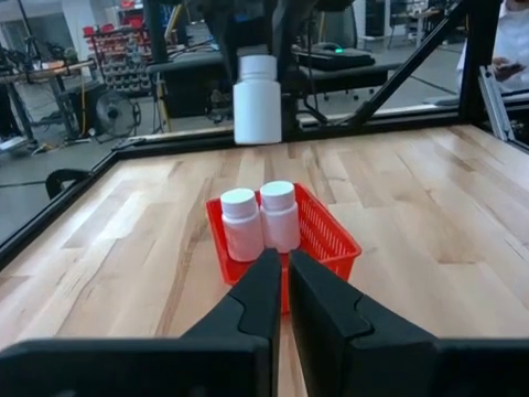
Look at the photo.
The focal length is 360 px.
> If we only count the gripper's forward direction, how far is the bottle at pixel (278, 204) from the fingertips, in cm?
25.4 cm
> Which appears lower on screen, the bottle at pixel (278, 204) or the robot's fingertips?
The robot's fingertips
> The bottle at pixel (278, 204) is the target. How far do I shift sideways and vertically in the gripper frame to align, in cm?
1.7 cm right, 7.5 cm down
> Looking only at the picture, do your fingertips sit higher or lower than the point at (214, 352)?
Higher
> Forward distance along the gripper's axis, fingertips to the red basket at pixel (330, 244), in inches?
8.3 in
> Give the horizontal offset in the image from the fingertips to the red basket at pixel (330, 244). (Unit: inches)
2.5 in right
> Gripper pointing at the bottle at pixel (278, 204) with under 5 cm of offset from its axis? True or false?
False
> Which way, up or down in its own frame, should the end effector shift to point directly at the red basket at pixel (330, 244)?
Down
